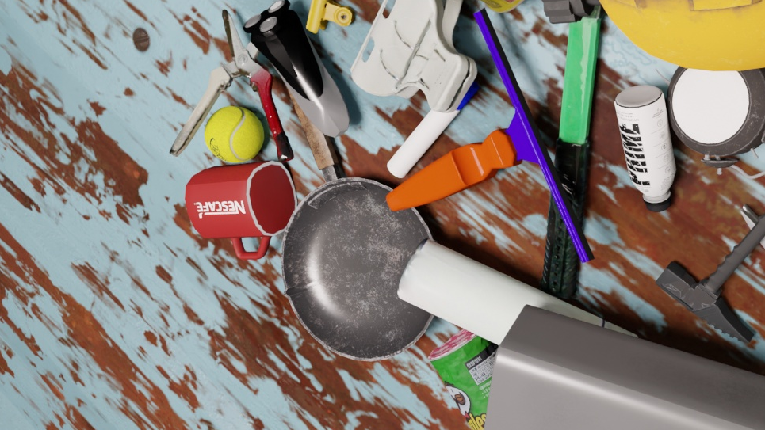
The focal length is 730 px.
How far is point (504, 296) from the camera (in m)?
0.67
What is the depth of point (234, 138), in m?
0.81
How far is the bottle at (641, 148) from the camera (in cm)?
63.6
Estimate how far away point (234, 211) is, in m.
0.81
